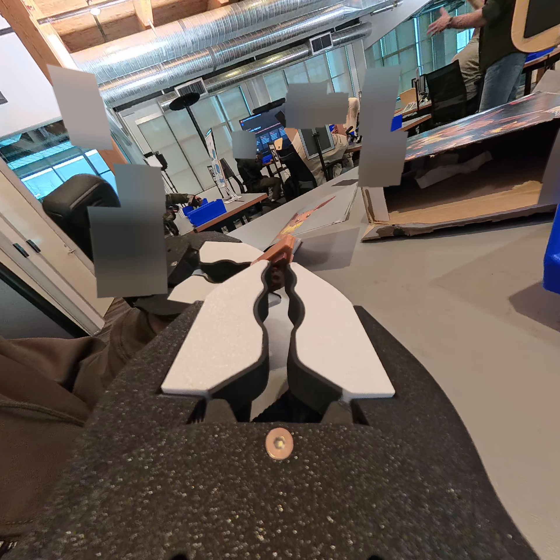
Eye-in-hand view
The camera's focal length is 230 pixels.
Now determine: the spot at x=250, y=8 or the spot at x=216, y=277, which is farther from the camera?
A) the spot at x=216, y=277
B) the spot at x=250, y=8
B) the spot at x=250, y=8
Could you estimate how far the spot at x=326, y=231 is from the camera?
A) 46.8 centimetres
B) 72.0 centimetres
A) 46.8 centimetres
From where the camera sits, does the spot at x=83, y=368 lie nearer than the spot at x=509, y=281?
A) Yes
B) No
B) No
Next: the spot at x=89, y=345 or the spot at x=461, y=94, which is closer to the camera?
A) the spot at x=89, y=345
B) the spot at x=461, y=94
A) the spot at x=89, y=345
